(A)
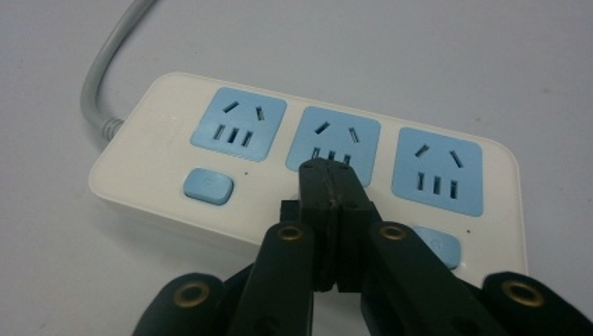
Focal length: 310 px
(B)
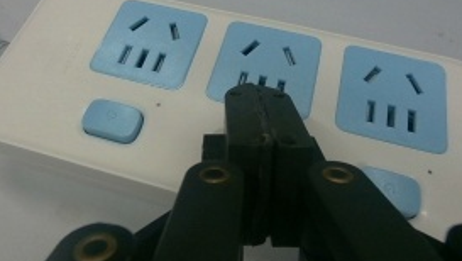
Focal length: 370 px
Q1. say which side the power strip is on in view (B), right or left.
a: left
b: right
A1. a

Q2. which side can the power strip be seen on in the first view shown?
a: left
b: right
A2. a

